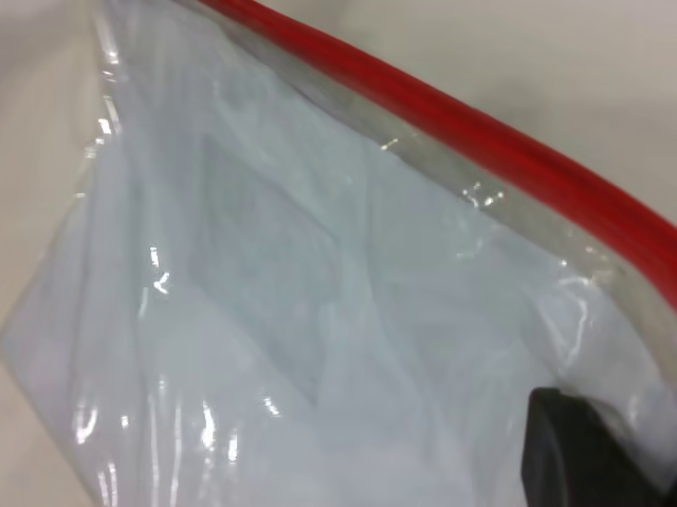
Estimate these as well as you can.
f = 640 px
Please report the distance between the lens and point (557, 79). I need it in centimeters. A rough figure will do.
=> 25 centimeters
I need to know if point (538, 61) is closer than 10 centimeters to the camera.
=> No
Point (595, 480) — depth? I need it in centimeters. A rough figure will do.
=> 9 centimeters
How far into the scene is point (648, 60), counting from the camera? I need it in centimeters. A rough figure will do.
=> 24 centimeters
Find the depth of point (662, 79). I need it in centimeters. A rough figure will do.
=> 23 centimeters
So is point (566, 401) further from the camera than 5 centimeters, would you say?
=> Yes
